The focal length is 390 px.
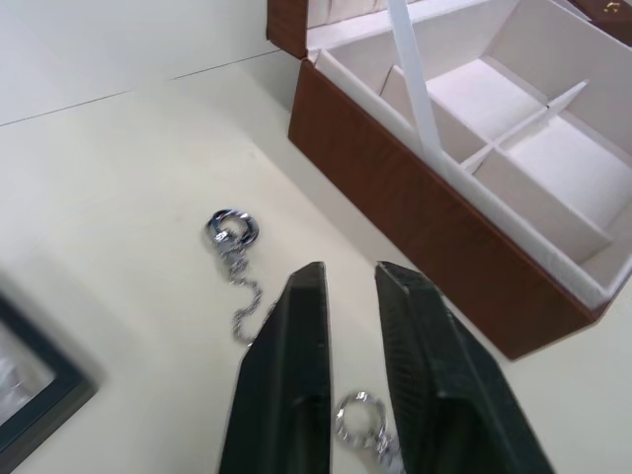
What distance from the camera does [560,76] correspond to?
0.968ft

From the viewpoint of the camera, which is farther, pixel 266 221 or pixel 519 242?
pixel 266 221

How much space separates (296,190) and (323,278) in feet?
0.442

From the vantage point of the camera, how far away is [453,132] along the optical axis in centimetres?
23.3

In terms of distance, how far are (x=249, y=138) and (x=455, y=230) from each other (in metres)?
0.129

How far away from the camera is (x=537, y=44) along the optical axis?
0.977 ft

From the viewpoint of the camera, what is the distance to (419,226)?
185mm

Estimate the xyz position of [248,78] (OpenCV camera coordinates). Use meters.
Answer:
(-0.045, -0.105, 0.260)

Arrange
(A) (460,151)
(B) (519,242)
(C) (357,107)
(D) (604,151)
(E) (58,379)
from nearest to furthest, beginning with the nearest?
(E) (58,379), (B) (519,242), (C) (357,107), (A) (460,151), (D) (604,151)

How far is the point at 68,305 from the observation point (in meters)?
0.155

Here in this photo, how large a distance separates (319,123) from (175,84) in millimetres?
106

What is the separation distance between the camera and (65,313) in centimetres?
15.3

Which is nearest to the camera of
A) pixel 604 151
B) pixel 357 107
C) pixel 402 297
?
pixel 402 297

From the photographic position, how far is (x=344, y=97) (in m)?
0.183

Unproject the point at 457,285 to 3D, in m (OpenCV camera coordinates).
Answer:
(0.067, 0.024, 0.183)

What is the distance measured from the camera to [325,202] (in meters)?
0.213

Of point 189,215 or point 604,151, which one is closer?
point 189,215

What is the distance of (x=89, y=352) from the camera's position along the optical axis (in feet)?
0.481

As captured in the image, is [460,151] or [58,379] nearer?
[58,379]

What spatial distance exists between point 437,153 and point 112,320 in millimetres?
149

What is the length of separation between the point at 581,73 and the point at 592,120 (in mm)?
36

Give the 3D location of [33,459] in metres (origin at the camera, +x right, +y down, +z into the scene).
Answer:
(-0.092, 0.073, 0.126)

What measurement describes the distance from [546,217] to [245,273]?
0.165m
